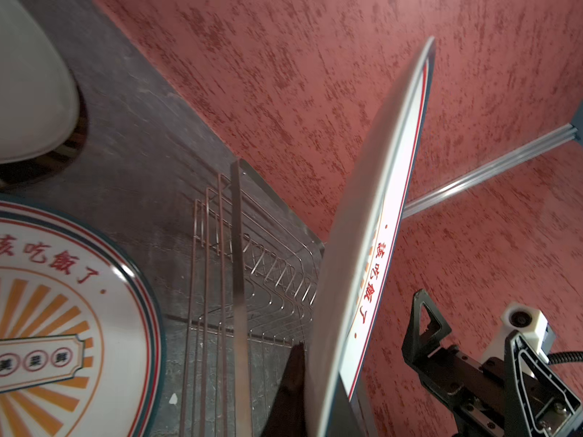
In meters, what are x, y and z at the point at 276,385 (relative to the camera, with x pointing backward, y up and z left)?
(-0.392, -0.246, 0.022)

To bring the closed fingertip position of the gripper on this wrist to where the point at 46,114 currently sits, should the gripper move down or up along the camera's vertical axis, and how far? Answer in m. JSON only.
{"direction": "up", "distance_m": 0.136}

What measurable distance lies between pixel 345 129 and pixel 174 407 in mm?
603

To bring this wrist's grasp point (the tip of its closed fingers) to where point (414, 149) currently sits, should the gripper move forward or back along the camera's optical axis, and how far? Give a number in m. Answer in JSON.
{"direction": "forward", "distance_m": 0.048}

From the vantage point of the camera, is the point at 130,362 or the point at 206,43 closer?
the point at 130,362

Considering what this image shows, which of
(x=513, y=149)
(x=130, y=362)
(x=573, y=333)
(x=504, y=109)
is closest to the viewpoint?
(x=130, y=362)

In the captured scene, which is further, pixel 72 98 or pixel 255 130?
pixel 255 130

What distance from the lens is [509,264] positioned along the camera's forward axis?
0.685 meters

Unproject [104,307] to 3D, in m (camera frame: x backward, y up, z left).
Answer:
(-0.210, -0.067, 0.149)

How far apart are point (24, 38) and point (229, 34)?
0.985 feet

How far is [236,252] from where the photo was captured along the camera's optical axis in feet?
0.813

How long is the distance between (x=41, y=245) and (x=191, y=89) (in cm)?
43.3

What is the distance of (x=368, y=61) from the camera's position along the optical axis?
518mm

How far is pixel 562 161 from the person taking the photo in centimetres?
73.3

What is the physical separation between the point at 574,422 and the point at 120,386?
35.0 cm

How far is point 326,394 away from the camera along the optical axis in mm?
64

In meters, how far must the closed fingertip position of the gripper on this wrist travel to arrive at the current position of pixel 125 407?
0.179

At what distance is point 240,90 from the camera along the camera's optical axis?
537 mm

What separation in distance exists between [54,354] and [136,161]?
0.226 metres

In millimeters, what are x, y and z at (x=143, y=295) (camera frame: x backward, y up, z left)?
(-233, -65, 132)

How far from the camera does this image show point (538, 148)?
2.528ft

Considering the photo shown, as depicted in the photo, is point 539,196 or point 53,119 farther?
point 539,196

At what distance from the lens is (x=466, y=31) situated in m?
0.493

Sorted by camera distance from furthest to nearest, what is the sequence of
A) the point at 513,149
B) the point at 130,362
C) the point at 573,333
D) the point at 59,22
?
the point at 513,149 → the point at 573,333 → the point at 59,22 → the point at 130,362

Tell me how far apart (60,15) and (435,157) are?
863 mm

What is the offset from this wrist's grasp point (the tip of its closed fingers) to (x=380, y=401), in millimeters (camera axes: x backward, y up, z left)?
(-607, -450, -257)

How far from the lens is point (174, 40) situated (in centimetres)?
46.1
